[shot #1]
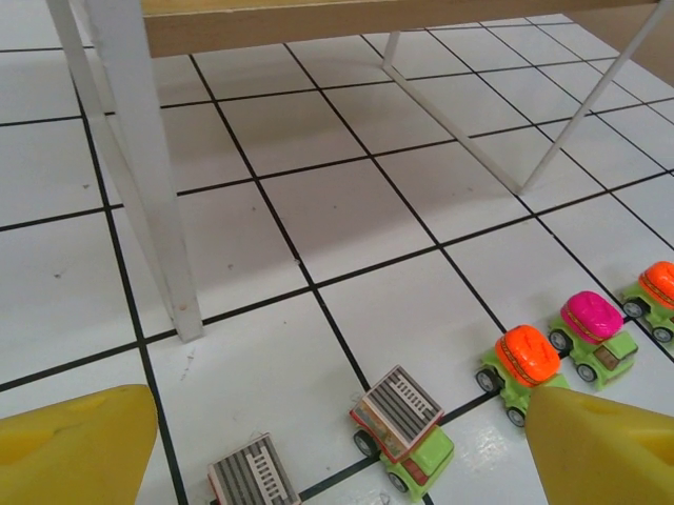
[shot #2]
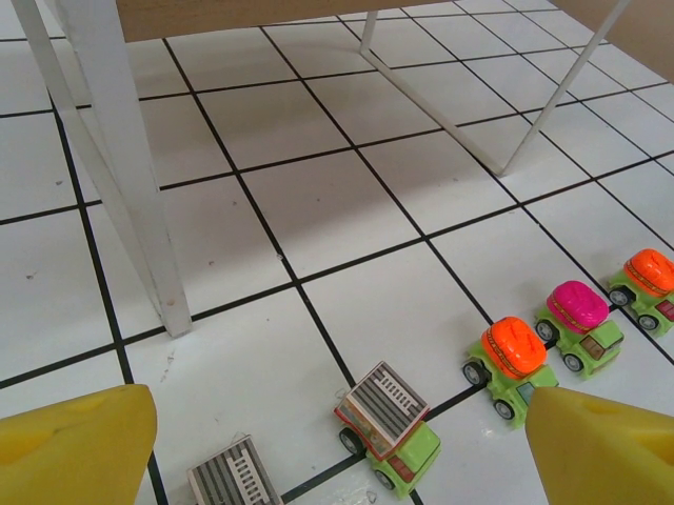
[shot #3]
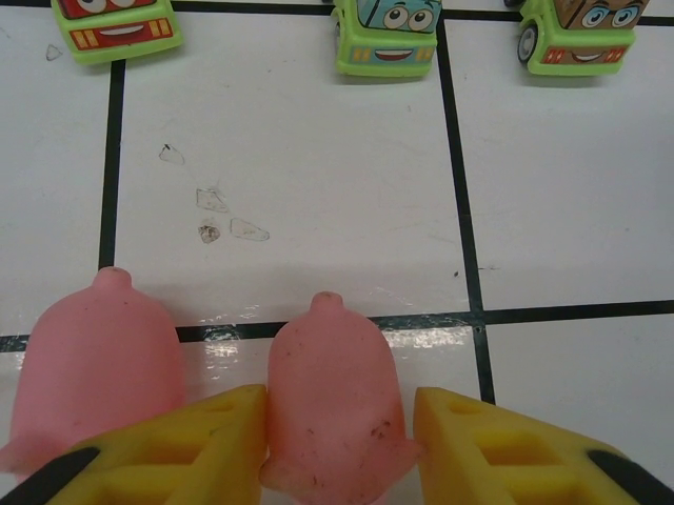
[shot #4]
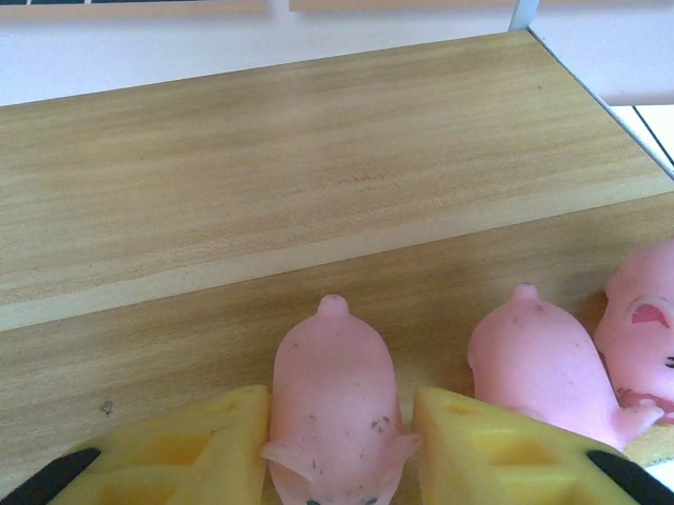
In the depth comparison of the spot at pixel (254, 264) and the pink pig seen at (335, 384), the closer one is the pink pig seen at (335, 384).
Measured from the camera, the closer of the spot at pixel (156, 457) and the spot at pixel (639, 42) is the spot at pixel (156, 457).
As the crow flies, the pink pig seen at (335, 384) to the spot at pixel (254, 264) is 2.5 in.
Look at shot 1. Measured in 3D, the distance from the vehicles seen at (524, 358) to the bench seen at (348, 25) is 6.9 in.
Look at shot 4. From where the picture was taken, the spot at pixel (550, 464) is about 2.4 in away.
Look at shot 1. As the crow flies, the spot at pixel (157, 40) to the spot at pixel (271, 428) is 6.7 in.
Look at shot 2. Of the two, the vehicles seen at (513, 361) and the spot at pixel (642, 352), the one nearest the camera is the vehicles seen at (513, 361).
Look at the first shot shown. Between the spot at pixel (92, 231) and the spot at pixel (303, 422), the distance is 6.7 in.
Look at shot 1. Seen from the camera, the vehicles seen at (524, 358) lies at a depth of 8.3 in.
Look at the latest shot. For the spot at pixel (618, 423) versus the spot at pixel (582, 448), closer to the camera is the spot at pixel (582, 448).
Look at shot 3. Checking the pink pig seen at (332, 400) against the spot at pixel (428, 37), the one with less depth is the pink pig seen at (332, 400).
